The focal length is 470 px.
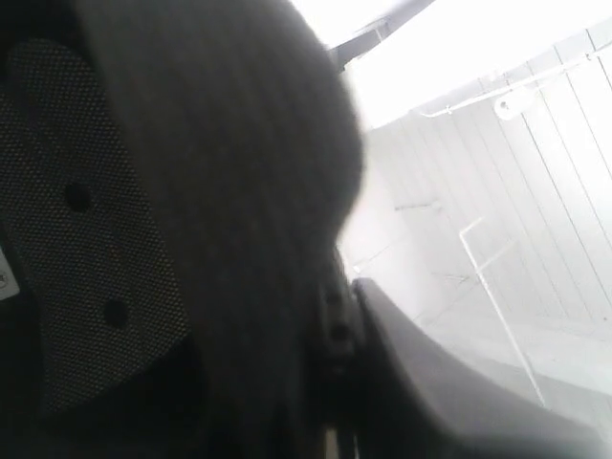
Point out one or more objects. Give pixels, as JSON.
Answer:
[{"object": "helmet shell", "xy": [240, 191]}]

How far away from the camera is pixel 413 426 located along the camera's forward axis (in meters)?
0.06

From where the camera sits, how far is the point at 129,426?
0.05 metres

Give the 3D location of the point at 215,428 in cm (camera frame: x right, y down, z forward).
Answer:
(-1.1, 2.7, 5.8)

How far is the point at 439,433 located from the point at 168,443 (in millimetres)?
29

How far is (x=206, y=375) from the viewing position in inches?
2.77

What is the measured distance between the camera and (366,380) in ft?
0.30

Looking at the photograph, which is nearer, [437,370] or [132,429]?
[132,429]

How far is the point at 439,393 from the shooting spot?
0.07 metres

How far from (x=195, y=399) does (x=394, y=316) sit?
46 millimetres

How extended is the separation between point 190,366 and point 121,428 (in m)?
0.02

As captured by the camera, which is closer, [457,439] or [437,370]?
[457,439]

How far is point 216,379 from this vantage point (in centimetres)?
7.0

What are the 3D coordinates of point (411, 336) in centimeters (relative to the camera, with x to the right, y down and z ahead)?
(2.0, 2.3, 8.7)

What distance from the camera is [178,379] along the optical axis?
0.227 ft

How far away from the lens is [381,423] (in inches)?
3.04
